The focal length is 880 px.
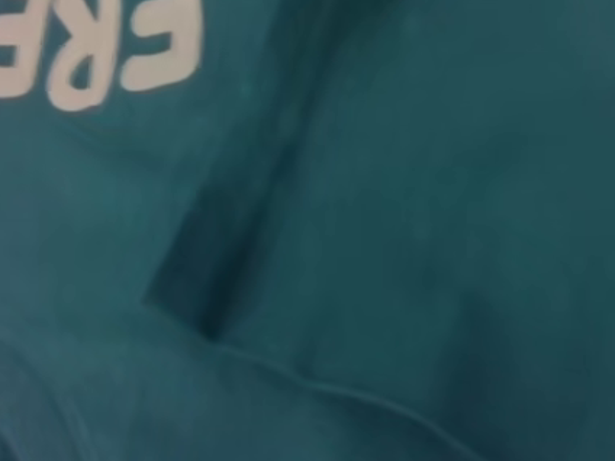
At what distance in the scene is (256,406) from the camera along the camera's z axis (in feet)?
0.832

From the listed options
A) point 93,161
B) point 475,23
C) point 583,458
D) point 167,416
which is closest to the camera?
point 583,458

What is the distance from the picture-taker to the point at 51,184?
1.050ft

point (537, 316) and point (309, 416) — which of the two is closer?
point (537, 316)

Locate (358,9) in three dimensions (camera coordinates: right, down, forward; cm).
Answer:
(1.5, -6.7, 26.1)

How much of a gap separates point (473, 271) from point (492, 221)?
1.4cm

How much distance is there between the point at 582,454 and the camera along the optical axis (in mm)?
199

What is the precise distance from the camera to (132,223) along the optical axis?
295mm

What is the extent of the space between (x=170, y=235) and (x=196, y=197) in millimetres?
15

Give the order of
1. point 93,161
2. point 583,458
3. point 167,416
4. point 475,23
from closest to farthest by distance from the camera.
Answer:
1. point 583,458
2. point 475,23
3. point 167,416
4. point 93,161

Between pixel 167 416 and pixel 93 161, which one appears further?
pixel 93 161

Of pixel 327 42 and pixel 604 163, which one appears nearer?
pixel 604 163

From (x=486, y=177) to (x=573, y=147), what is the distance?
0.079 ft

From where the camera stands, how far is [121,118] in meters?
0.309

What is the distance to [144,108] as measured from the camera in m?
0.304

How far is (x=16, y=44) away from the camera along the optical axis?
348mm

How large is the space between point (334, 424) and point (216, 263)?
64mm

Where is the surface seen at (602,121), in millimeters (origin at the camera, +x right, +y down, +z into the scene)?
(73, -27, 211)

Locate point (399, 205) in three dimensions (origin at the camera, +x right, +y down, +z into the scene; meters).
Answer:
(0.025, -0.007, 0.240)

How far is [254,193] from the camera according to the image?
0.884 ft

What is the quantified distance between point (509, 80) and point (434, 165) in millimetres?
31

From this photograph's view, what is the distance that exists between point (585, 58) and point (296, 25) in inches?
3.75

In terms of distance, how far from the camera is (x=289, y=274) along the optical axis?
25.6 cm
